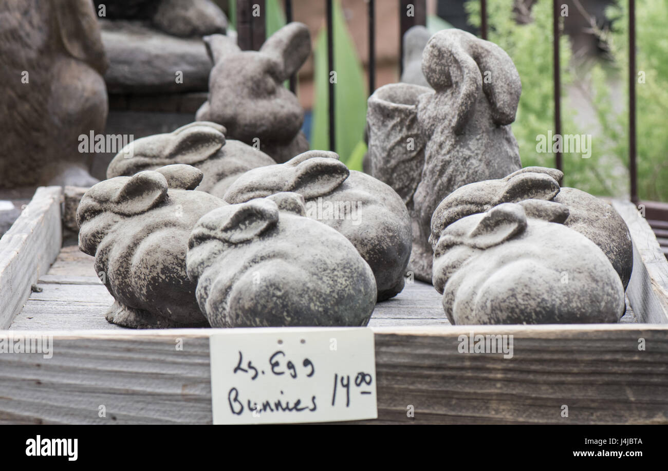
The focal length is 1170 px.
- Do you know how wide the stone rabbit figurine at (447, 127) is (millimetres)?
- Approx. 163mm.
- How far away does the stone rabbit figurine at (447, 127) sit from the point where this was shot (millimetres)?
- Approx. 1181mm.
- ok so the stone rabbit figurine at (447, 127) or the white paper sign at (293, 375), which is the big one
- The stone rabbit figurine.
- Checking: how far is the white paper sign at (293, 375) from my camera right now (millimetres)?
- Approx. 882mm.
